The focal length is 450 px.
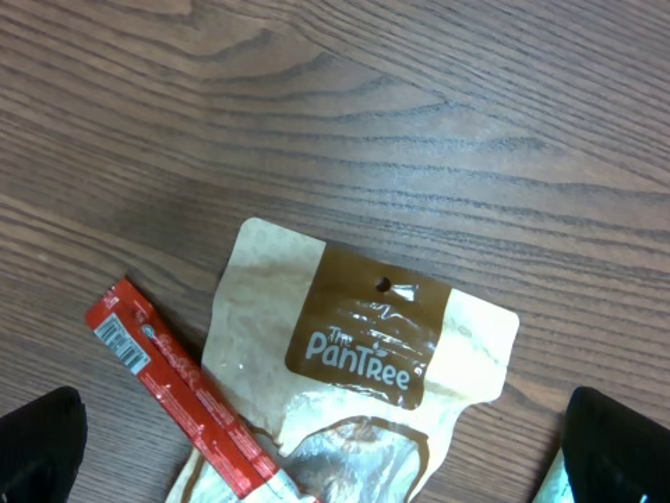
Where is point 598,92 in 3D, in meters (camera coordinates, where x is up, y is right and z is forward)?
(0.079, 0.132, 0.231)

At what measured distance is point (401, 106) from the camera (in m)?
0.23

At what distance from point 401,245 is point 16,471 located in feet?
0.62

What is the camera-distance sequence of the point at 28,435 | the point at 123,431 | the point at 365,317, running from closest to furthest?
the point at 28,435
the point at 365,317
the point at 123,431

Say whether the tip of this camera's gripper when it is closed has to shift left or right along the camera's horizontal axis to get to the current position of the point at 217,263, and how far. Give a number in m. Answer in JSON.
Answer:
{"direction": "left", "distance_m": 0.056}

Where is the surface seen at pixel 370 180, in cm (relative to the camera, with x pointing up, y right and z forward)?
(3.6, 1.8, 23.1)

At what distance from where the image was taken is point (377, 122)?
0.744 feet

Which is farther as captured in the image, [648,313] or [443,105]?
[648,313]

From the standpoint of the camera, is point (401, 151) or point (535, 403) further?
point (535, 403)

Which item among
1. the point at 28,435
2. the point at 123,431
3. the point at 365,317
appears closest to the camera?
the point at 28,435

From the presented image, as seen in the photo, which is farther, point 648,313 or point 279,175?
point 648,313

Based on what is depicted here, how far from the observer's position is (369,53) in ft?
0.73

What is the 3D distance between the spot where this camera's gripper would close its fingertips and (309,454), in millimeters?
152

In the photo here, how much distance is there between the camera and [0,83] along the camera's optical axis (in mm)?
212

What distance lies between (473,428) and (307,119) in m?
0.19

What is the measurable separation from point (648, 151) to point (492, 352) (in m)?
0.13

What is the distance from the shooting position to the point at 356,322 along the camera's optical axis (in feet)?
0.73

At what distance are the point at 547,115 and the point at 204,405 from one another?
225 mm

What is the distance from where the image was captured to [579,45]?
0.23 metres

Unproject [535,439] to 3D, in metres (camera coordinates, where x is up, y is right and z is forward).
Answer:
(-0.107, 0.114, 0.260)

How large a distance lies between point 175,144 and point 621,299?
0.816 feet

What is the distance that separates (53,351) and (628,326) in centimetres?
31.2

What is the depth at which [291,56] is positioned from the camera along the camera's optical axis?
0.22m

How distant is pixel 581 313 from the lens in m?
0.25

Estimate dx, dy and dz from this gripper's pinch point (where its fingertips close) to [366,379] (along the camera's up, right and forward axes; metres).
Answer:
(-0.027, 0.020, 0.124)

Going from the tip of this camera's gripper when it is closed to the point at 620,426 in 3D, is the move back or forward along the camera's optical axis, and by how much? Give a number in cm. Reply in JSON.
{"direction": "back", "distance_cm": 1.9}

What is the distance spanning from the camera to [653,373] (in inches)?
10.14
